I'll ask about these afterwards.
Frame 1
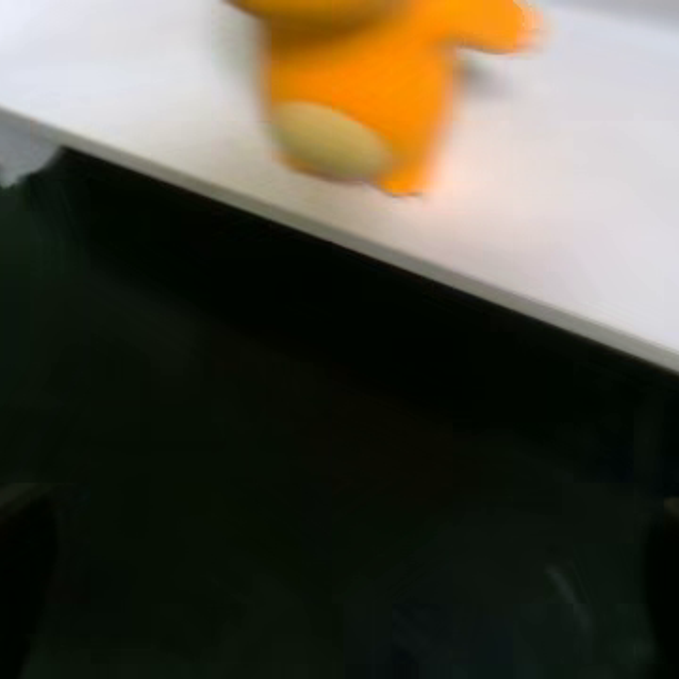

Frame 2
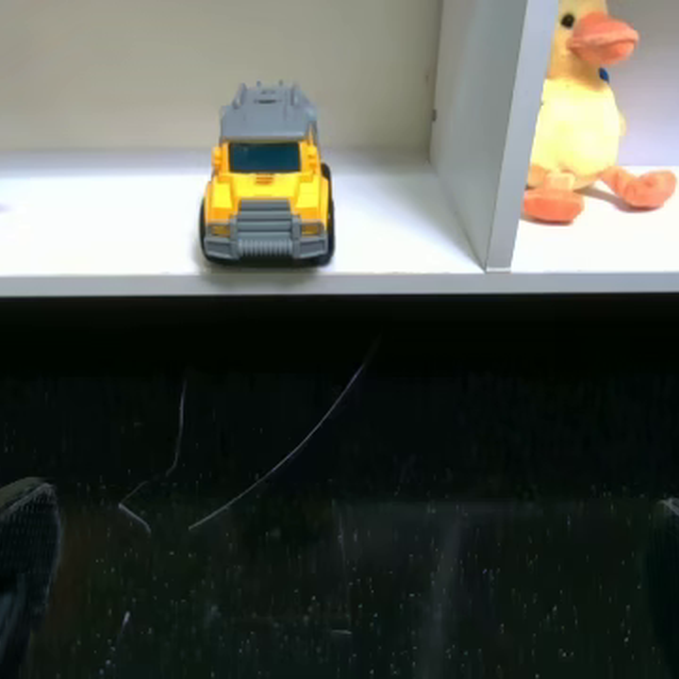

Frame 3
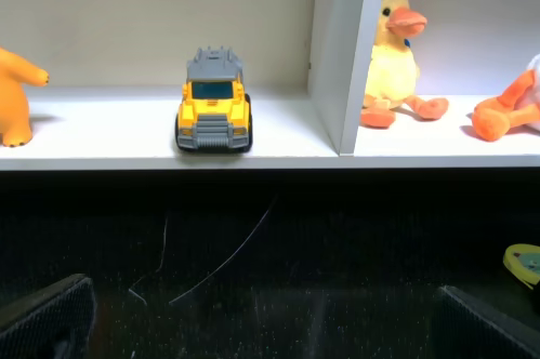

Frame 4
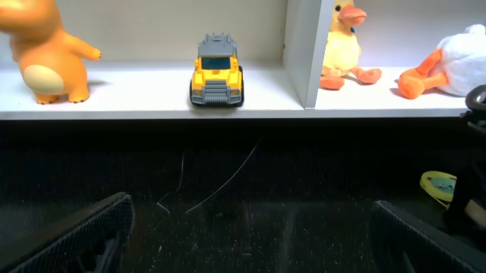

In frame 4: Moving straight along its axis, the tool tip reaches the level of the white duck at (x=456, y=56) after 26 cm.
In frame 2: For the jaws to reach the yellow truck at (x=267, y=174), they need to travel 4 cm to the left, 2 cm up and 21 cm forward.
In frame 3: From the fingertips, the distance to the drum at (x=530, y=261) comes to 32 cm.
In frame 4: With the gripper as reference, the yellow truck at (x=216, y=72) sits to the left.
